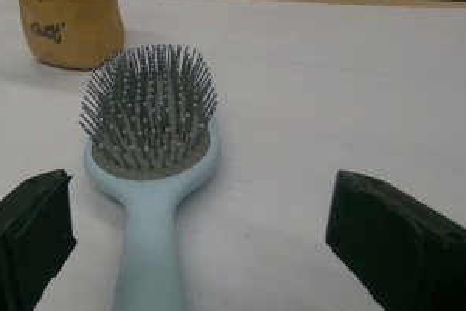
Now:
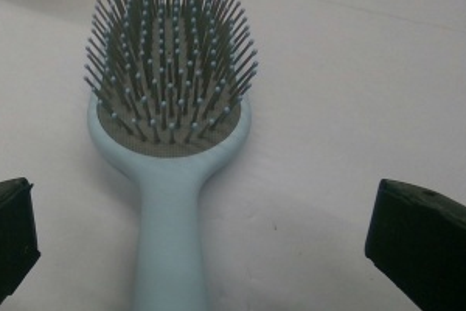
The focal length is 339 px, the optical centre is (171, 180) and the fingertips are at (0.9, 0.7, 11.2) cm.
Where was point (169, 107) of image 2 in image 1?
[147, 138]
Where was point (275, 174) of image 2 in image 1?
[246, 195]
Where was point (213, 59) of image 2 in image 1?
[180, 102]
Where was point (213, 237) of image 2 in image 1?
[192, 247]
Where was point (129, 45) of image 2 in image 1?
[114, 96]
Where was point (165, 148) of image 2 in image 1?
[146, 173]
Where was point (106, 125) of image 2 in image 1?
[98, 160]
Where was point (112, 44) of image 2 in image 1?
[101, 97]
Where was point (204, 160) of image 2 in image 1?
[179, 181]
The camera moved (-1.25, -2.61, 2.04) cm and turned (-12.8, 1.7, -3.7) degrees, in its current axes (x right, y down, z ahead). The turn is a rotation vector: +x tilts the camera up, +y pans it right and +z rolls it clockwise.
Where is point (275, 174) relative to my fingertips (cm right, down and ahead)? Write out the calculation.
Same point in image 1: (246, 195)
Lens distortion: small
Corrected for the turn = (246, 195) rotated by (12.8, -1.7, 3.7) degrees = (238, 123)
Disparity in y = 123 - 174 = -51 px
Pixels from centre = 123 - 180 = -57 px
Depth = (focal length * move down - pixels from centre * move ahead) / disparity = (339 * (-2.61) - (-57) * 2.04) / (-51) = (-884.79 - (-116.28)) / (-51) = -768.51 / (-51) = 15.1 cm
Right of the camera = (x - centre x) * depth / focal length = (275 - 171) * 15.1 / 339 = 4.6 cm
Down from the camera = (y - centre y) * depth / focal length = (174 - 180) * 15.1 / 339 = -0.3 cm
From the fingertips = (right, down, depth) - fingertips = (4.6, -0.3, 15.1) - (0.9, 0.7, 11.2) = (3.7, -1.0, 3.9) cm
Between the fingers? no
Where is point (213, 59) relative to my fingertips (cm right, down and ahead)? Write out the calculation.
Same point in image 1: (180, 102)
Lens distortion: small
Corrected for the turn = (180, 102) rotated by (12.8, -1.7, 3.7) degrees = (178, 17)
Disparity in y = 17 - 59 = -42 px
Pixels from centre = 17 - 180 = -163 px
Depth = (focal length * move down - pixels from centre * move ahead) / disparity = (339 * (-2.61) - (-163) * 2.04) / (-42) = (-884.79 - (-332.52)) / (-42) = -552.27 / (-42) = 13.1 cm
Right of the camera = (x - centre x) * depth / focal length = (213 - 171) * 13.1 / 339 = 1.6 cm
Down from the camera = (y - centre y) * depth / focal length = (59 - 180) * 13.1 / 339 = -4.7 cm
From the fingertips = (right, down, depth) - fingertips = (1.6, -4.7, 13.1) - (0.9, 0.7, 11.2) = (0.7, -5.4, 1.9) cm
Between the fingers? no
